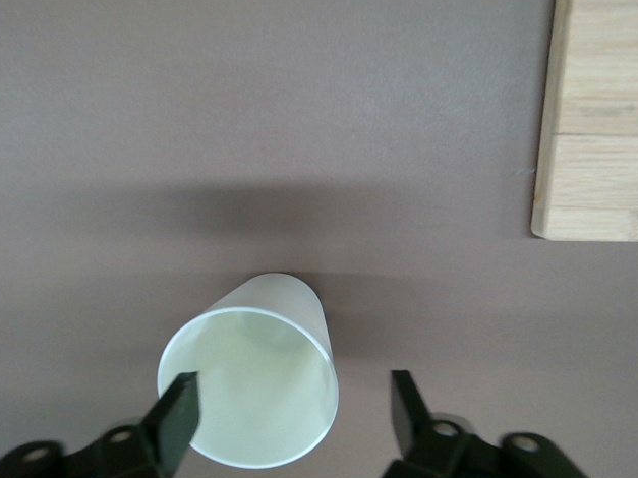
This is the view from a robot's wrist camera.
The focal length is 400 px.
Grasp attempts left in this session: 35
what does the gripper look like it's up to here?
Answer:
Probably grasping a white cup
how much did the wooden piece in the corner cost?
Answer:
Can't tell from a photo
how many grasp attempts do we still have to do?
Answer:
There are 35 grasp attempts left.
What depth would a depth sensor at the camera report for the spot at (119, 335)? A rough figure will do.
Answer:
0.25 meters
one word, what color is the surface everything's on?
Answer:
Gray
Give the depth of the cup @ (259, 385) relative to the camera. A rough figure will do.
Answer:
0.21 meters
